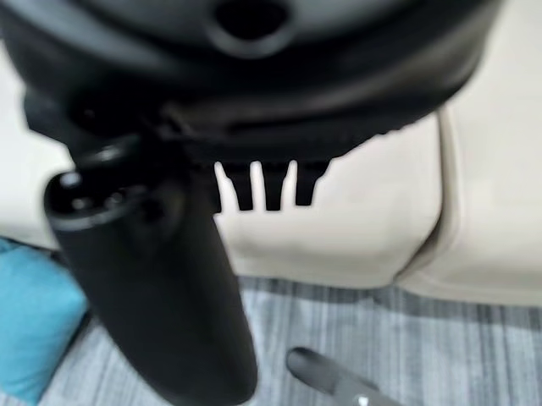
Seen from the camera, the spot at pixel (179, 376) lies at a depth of 3 in.
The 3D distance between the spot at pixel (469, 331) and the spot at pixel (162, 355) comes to 28 in.
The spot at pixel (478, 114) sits 7 in from the camera.
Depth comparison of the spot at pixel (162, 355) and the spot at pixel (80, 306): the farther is the spot at pixel (80, 306).
